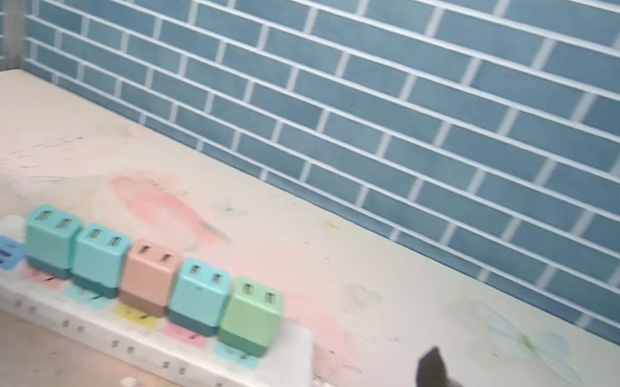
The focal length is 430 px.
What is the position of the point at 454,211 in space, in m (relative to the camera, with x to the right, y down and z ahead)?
(0.193, 0.021, 0.675)

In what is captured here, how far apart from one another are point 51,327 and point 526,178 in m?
0.589

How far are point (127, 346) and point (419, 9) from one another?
51.7 cm

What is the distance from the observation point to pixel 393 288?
0.566 meters

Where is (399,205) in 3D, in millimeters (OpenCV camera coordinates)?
(123, 15, 690)

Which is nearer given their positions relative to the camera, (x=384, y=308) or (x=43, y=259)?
(x=43, y=259)

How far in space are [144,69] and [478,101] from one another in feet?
1.721

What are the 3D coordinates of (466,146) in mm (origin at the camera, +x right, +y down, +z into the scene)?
(200, -62, 639)

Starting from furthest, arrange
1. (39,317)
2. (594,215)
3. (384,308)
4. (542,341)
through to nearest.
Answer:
(594,215), (542,341), (384,308), (39,317)

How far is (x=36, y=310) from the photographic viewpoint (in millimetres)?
307

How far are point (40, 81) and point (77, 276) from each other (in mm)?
575

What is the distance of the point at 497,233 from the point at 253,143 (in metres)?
0.367

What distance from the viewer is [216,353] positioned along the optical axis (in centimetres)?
33.1

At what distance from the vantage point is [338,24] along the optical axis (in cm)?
62.0

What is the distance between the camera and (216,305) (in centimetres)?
32.6

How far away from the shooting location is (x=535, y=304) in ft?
2.275

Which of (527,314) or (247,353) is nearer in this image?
(247,353)

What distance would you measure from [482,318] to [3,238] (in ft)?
1.768

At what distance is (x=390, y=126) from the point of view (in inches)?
25.70

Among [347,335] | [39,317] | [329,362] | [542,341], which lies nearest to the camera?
[39,317]

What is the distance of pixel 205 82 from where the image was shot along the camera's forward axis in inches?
27.40

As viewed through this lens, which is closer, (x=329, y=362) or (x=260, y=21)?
(x=329, y=362)

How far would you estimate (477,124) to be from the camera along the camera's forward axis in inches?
24.69
